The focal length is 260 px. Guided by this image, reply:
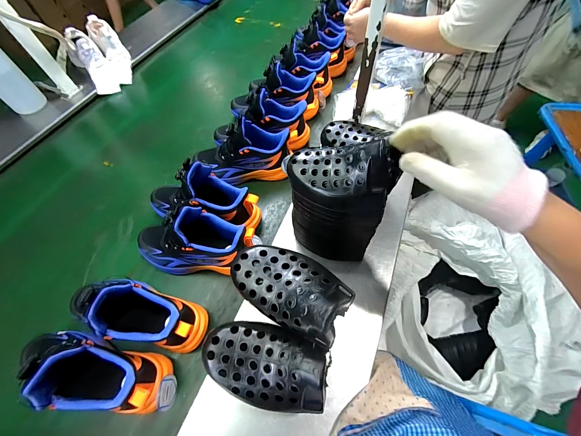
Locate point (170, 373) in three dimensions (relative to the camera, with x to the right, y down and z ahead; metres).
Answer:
(-0.188, 0.242, 0.399)

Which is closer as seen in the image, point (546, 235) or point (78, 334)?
point (546, 235)

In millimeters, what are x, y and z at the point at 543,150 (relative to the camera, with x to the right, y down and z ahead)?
(1094, -291, 1107)

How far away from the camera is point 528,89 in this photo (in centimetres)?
148.2

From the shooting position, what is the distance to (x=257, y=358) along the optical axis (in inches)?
11.08

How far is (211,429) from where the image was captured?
0.376 meters

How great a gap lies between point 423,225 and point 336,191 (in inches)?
21.70

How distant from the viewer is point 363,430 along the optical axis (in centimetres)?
33.4

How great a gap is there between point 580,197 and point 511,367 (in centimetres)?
90.8

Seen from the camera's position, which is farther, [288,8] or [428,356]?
[288,8]

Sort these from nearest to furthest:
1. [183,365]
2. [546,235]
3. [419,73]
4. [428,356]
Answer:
[546,235] → [183,365] → [428,356] → [419,73]

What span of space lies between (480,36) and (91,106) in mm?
1182

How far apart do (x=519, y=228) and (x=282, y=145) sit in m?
0.440

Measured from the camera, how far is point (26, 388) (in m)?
0.295

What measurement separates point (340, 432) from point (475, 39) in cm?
78.0

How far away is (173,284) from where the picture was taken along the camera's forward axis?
521 mm

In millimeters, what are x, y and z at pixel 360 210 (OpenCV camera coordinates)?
(103, -11, 372)

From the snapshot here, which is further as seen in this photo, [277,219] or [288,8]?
[288,8]

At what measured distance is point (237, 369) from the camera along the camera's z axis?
28.1 centimetres

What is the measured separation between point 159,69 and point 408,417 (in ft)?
4.563

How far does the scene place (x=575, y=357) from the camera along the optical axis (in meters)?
0.680

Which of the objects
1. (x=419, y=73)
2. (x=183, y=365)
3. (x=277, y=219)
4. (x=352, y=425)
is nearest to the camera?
(x=352, y=425)

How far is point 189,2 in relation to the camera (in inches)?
51.03
